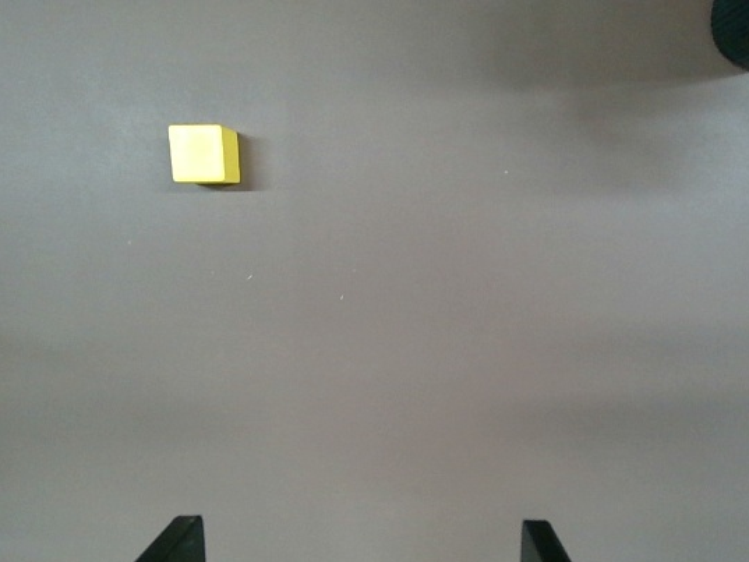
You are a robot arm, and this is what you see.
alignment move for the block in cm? Left by 16.5 cm; up by 18.8 cm
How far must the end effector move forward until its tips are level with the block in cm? ~34.7 cm
